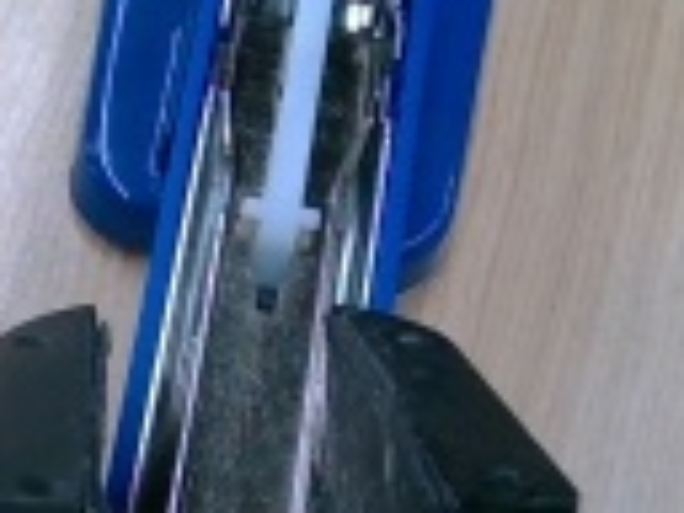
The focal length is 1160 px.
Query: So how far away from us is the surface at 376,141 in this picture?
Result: 12.9 centimeters
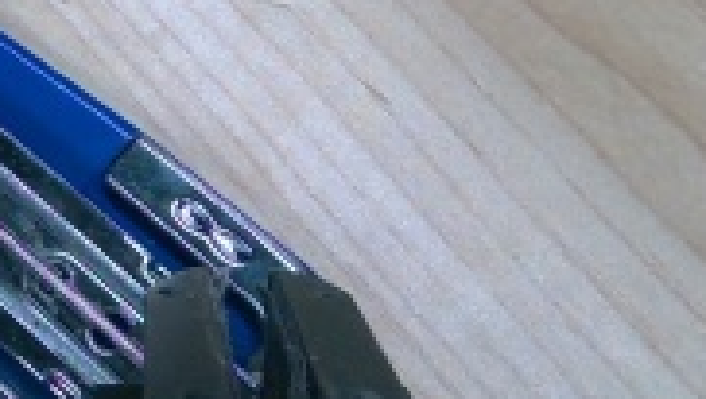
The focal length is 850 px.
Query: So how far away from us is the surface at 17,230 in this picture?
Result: 12.8 centimeters
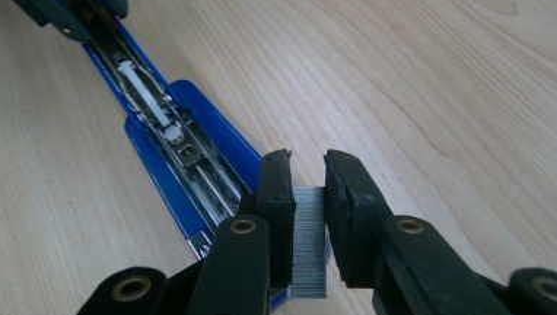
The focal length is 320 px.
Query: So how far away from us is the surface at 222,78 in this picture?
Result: 19.8 centimeters
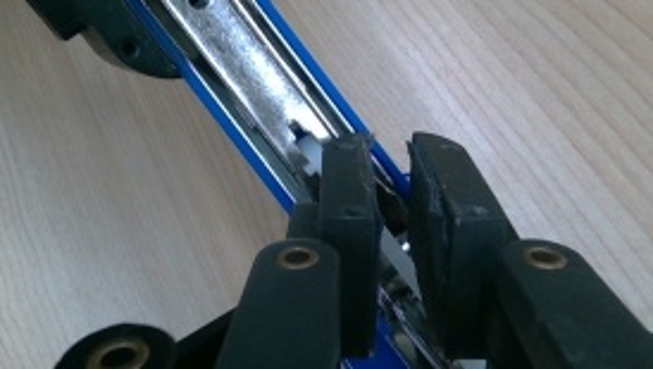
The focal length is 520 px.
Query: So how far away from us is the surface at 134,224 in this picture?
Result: 16.1 centimeters
